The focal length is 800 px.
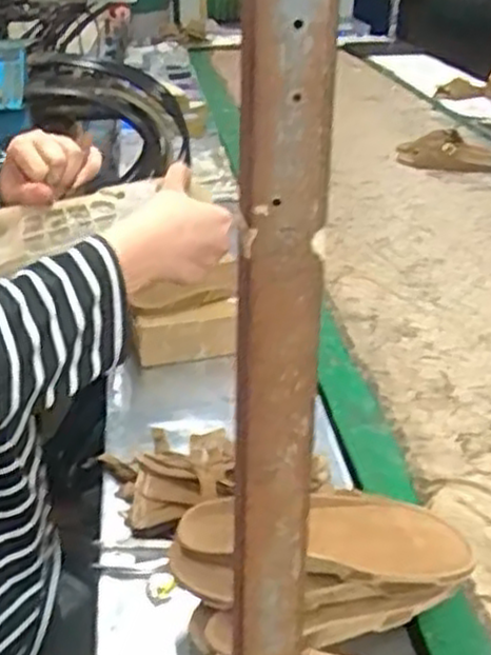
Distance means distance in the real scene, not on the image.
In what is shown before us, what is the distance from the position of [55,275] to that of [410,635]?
0.479 metres

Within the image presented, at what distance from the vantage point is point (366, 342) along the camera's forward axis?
130.7 centimetres

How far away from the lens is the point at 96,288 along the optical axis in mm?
594

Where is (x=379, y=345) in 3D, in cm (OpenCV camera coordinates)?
(21.2, 2.7, 129.0)

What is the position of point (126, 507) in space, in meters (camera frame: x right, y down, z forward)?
(-0.138, 0.206, 0.949)

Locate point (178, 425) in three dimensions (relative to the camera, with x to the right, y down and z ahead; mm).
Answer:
(-90, 130, 1087)

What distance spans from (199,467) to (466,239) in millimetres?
949

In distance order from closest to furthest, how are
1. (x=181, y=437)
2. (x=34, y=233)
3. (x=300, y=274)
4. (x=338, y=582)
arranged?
(x=300, y=274) → (x=34, y=233) → (x=338, y=582) → (x=181, y=437)

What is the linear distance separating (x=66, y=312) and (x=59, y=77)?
0.860 metres

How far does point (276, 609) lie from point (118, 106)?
1.072 meters

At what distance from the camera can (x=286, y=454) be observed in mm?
339

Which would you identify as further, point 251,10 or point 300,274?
point 300,274

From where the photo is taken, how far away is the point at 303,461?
0.344 metres

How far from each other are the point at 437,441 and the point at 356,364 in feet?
0.659

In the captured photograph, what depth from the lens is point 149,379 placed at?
1217 millimetres

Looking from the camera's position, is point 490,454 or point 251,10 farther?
point 490,454

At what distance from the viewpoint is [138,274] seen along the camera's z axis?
64.9 cm

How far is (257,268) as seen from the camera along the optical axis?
0.296 m

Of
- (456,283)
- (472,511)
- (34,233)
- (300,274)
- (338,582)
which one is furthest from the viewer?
(456,283)

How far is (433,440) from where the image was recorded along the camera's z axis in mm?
1063

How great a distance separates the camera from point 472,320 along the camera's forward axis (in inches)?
53.88

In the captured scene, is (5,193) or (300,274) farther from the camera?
(5,193)

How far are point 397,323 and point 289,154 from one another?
1089 millimetres
